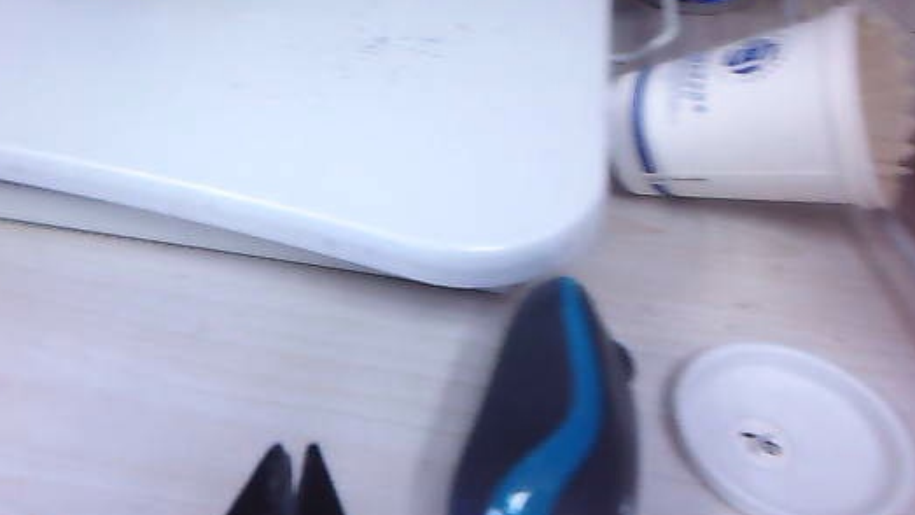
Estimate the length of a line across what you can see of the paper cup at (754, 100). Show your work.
Physical size ≈ 6.2 cm
Edge pixels: (751, 198), (757, 35)
Size in the image = √((757 − 751)² + (198 − 35)²) = 163 px
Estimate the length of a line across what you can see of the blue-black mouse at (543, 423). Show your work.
Physical size ≈ 4.1 cm
Edge pixels: (476, 423), (634, 423)
Size in the image = 634 − 476 = 158 px
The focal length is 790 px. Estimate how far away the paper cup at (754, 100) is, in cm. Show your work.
Depth = focal length × physical size ÷ size in the image = 790 × 6.2 ÷ 163 = 30.0 cm
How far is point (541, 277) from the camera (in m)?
0.265
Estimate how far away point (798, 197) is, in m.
0.299
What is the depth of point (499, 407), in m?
0.211
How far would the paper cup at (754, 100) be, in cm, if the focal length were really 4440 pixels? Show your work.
Depth = focal length × physical size ÷ size in the image = 4440 × 6.2 ÷ 163 = 168.9 cm
